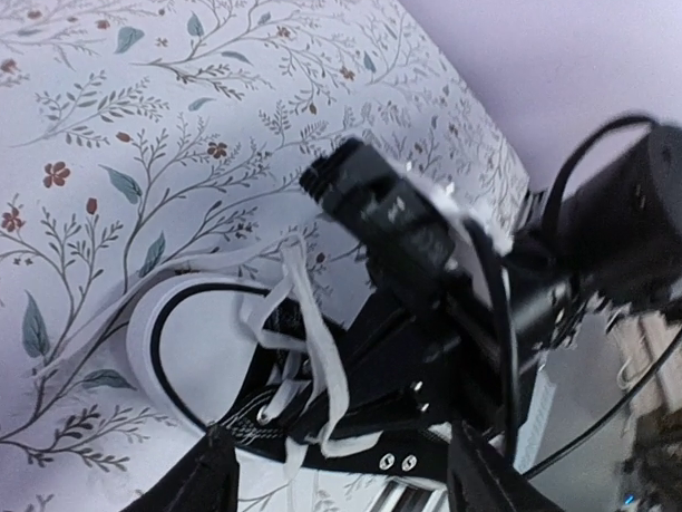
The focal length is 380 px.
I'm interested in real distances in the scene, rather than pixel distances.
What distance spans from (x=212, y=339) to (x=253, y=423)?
0.139ft

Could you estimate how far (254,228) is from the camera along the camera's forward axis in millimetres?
233

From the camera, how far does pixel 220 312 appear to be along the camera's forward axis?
166 millimetres

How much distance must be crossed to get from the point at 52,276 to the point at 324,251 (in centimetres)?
17.1

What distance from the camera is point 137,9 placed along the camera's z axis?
0.734 ft

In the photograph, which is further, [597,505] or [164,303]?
[597,505]

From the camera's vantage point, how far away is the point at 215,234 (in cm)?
21.6

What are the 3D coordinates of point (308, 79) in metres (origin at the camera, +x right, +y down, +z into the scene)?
(-0.029, -0.155, 0.309)

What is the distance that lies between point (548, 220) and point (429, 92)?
0.327 metres

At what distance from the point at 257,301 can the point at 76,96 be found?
0.173 meters

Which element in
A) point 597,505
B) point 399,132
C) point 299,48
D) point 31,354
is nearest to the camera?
point 31,354

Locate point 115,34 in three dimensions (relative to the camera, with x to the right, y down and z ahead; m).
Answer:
(-0.162, -0.159, 0.208)

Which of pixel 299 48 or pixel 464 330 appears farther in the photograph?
pixel 299 48

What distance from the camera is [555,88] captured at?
488 mm

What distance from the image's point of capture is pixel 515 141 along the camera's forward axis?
1.877 ft

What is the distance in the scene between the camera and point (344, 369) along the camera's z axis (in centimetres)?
16.2

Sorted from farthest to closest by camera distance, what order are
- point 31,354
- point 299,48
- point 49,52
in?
point 299,48
point 49,52
point 31,354

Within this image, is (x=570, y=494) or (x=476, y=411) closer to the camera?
(x=476, y=411)

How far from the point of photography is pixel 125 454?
147 mm

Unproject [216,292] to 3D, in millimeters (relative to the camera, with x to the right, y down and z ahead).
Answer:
(-58, 17, 171)

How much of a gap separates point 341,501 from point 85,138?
0.269 meters

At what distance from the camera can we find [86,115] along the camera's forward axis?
0.183m

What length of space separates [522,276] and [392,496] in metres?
0.179
